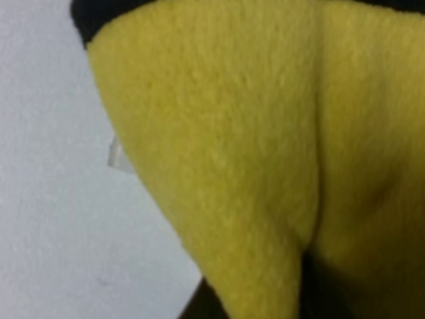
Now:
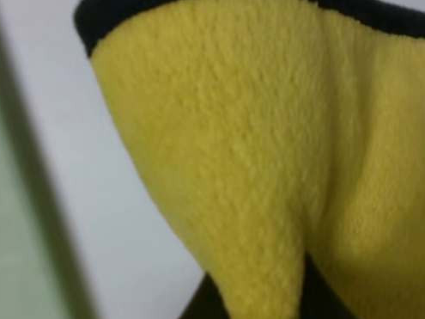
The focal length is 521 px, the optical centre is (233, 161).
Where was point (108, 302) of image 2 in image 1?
out of view
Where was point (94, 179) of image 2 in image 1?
out of view
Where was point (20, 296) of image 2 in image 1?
out of view
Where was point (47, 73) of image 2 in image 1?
out of view
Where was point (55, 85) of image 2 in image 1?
out of view
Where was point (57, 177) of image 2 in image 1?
out of view
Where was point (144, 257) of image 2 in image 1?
out of view
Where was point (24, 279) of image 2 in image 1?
out of view
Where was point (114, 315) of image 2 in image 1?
out of view
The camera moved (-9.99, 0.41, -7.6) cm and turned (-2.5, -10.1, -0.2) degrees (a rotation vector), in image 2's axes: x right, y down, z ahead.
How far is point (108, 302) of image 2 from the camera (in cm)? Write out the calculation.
Same point in image 1: out of view, so can't triangulate
Estimated depth ≈ 20.1 cm
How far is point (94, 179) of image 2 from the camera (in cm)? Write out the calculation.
Same point in image 1: out of view, so can't triangulate
Estimated depth ≈ 20.1 cm
